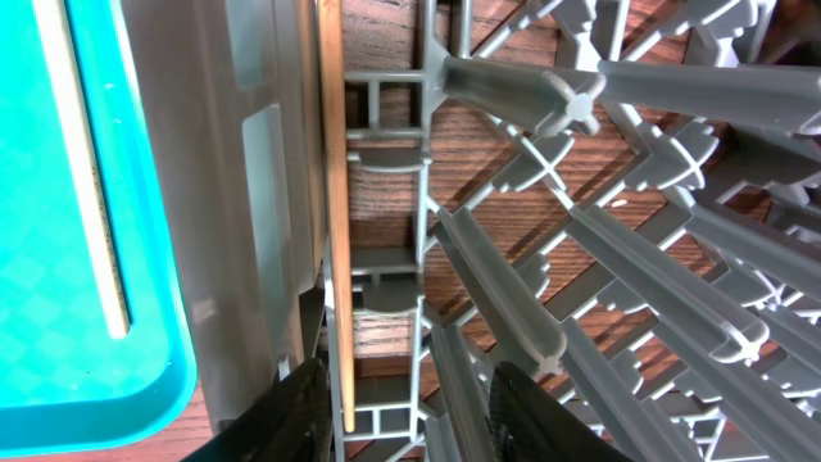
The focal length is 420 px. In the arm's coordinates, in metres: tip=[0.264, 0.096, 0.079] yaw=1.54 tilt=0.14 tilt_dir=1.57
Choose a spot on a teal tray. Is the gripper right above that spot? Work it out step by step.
Teal tray: pixel (95, 390)
Where the gripper would land: (379, 233)
Offset right in the image ≈ -0.129 m
Offset up in the image ≈ -0.073 m
Image right, in the arm's axes = (cos(yaw), sin(yaw)) = (cos(1.54), sin(1.54)) = (0.031, 1.000)
Image up, in the arm's axes = (-sin(yaw), cos(yaw)) = (-1.000, 0.031)
Move = offset right × image right + offset up × image up = -0.129 × (0.031, 1.000) + (-0.073) × (-1.000, 0.031) = (0.069, -0.131) m
New position = tip + move = (0.264, 0.096) + (0.069, -0.131) = (0.333, -0.035) m
Distance to move = √(0.069² + (-0.131)²) = 0.148 m
Lined up (within 0.02 m)? 0.148 ≥ 0.02, so no
